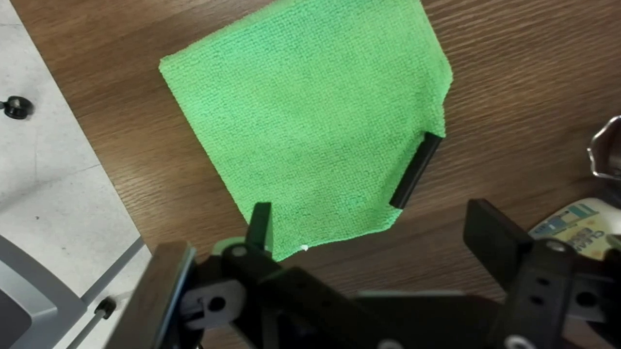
(1) Figure out whether the point at (118, 90) or the point at (15, 43) is nearer the camera.
A) the point at (15, 43)
B) the point at (118, 90)
Solution: B
(2) Of the black strip at (416, 169) and the point at (27, 135), which one is farther from the camera?
A) the point at (27, 135)
B) the black strip at (416, 169)
Solution: A
(3) Can you tell me whether the point at (425, 290) or the point at (55, 28) is closer to the camera?
A) the point at (425, 290)
B) the point at (55, 28)
Solution: B
(4) dist the point at (565, 58) to the black strip at (416, 169)?
A) 22.7 centimeters
B) 5.2 centimeters
C) 10.9 centimeters
Solution: C
